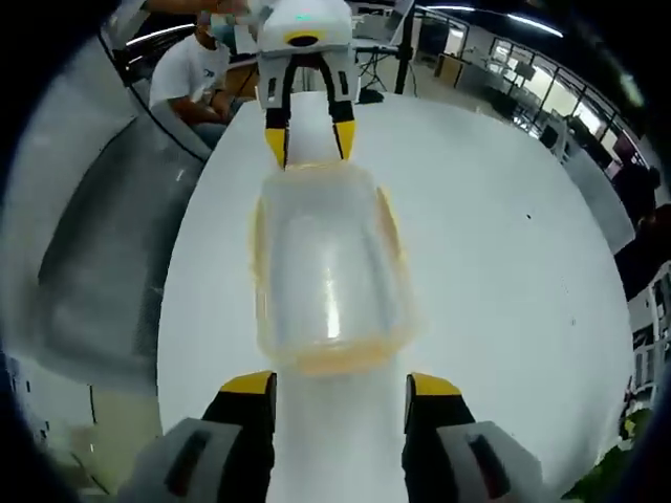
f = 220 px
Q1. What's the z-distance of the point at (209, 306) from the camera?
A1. I'd say 21.6 cm.

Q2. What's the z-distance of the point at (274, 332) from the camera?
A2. I'd say 20.6 cm.

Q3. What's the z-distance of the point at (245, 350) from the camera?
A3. I'd say 19.7 cm.

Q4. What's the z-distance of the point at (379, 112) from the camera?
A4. I'd say 41.5 cm.

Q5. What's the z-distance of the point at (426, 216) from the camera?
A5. I'd say 27.2 cm.

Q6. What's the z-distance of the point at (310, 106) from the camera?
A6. I'd say 42.8 cm.

